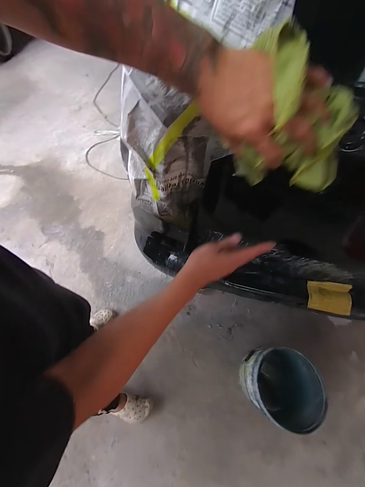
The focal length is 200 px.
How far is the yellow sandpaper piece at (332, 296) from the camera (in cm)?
64.8
